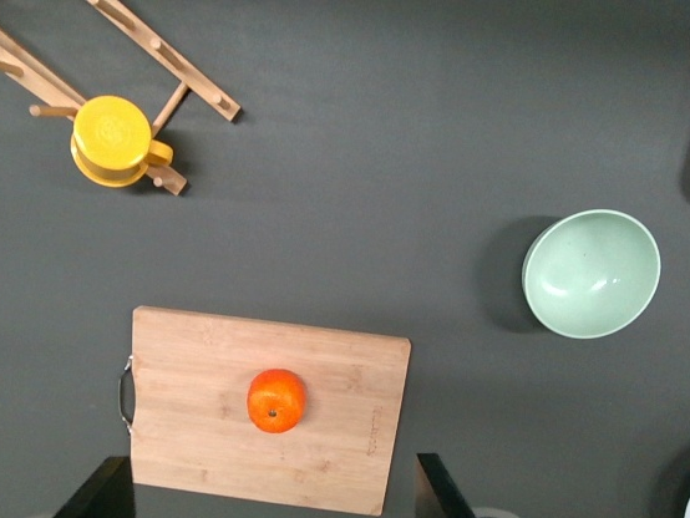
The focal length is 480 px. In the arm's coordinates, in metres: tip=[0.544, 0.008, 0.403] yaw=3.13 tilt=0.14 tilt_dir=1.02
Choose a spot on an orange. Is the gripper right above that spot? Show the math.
Orange: pixel (275, 395)
Spot straight below the gripper: (322, 283)
Error right in the picture ≈ -0.051 m
Error up in the picture ≈ -0.113 m
Picture right, in the arm's axes = (cos(yaw), sin(yaw)) = (cos(3.13), sin(3.13)) = (-1.000, 0.012)
Picture up, in the arm's axes = (-sin(yaw), cos(yaw)) = (-0.012, -1.000)
Move = error right × picture right + error up × picture up = -0.051 × (-1.000, 0.012) + (-0.113) × (-0.012, -1.000) = (0.052, 0.112) m
Target = tip + move = (0.544, 0.008) + (0.052, 0.112) = (0.596, 0.120) m
Distance to move = √(0.052² + 0.112²) = 0.123 m
Lined up (within 0.02 m)? 0.123 ≥ 0.02, so no
